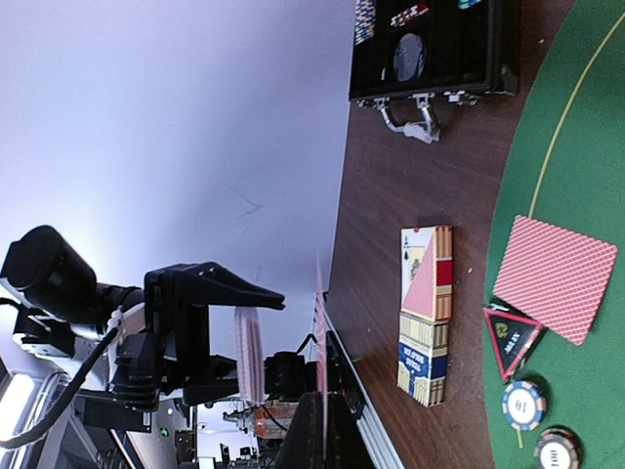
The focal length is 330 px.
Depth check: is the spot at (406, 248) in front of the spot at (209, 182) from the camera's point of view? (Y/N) Y
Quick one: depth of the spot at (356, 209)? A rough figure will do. 53 centimeters
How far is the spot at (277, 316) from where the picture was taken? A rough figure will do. 76 centimeters
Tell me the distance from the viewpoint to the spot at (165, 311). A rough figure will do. 22 centimeters
